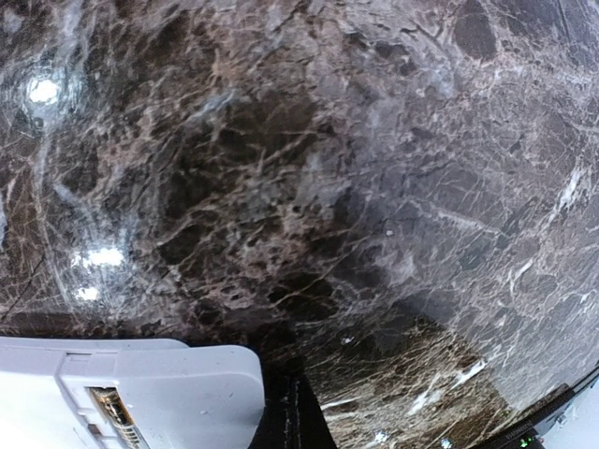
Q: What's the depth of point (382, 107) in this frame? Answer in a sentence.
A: The camera is 2.6 inches from point (382, 107).
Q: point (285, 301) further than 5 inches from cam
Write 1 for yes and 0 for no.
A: 0
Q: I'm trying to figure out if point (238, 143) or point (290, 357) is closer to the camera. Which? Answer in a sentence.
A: Point (238, 143) is nearer.
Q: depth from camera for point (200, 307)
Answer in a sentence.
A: Point (200, 307) sits about 3.0 inches away.
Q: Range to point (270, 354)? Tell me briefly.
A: Approximately 3.4 inches.
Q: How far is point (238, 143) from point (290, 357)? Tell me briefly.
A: Approximately 2.5 inches.
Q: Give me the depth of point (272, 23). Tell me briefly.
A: Depth: 2.2 inches.
